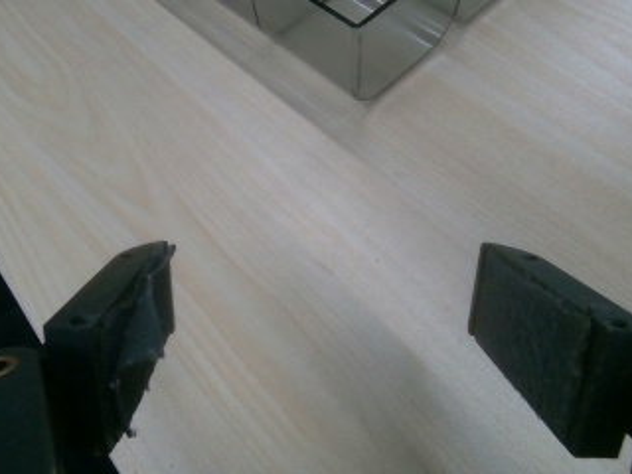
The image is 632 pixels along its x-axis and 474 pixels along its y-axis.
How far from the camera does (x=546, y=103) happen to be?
179 mm

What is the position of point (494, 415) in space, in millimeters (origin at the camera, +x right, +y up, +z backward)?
(54, -54, -134)

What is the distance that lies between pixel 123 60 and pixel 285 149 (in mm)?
102

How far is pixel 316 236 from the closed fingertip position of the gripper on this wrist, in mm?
49

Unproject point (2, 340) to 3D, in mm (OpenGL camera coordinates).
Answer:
(-182, -60, -234)

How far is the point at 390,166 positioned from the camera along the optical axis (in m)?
0.17

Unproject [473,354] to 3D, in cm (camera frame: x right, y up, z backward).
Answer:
(5.0, -3.8, -14.1)

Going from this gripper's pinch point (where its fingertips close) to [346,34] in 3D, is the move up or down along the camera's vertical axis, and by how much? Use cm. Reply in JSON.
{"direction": "up", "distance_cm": 7.5}

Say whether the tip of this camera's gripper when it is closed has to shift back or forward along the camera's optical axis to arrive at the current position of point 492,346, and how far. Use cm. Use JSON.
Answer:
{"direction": "back", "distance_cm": 1.8}

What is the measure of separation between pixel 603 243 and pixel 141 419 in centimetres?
16.7

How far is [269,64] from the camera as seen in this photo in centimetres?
19.8

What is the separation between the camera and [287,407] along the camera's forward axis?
13.7 centimetres

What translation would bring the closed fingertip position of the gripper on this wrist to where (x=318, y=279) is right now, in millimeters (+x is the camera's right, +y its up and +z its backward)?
(1, -9, -42)

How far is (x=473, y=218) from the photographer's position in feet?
0.53

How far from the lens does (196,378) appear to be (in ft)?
0.47

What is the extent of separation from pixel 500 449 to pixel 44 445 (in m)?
0.12

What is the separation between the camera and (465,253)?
0.509 ft

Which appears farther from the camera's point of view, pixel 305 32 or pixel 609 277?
pixel 305 32

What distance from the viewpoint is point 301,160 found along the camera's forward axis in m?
0.17

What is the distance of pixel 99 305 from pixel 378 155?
5.10 inches

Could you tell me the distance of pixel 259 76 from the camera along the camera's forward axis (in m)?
0.20

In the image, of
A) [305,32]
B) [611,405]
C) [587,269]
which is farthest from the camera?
[305,32]

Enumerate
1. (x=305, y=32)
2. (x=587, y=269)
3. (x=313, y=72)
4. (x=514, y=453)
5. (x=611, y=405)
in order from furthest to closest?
(x=313, y=72), (x=305, y=32), (x=587, y=269), (x=514, y=453), (x=611, y=405)

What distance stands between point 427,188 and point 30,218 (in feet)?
0.54

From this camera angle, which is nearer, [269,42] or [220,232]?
[220,232]

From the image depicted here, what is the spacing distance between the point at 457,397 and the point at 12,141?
21.6 cm

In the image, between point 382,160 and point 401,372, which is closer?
point 401,372
